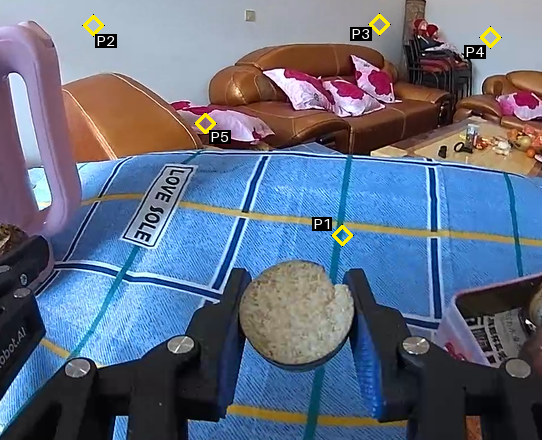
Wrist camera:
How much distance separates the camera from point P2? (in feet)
5.5 feet
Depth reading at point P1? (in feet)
0.9 feet
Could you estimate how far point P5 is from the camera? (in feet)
4.4 feet
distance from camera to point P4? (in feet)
9.8 feet
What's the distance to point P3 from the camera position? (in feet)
10.9 feet
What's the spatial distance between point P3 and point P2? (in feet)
9.9 feet
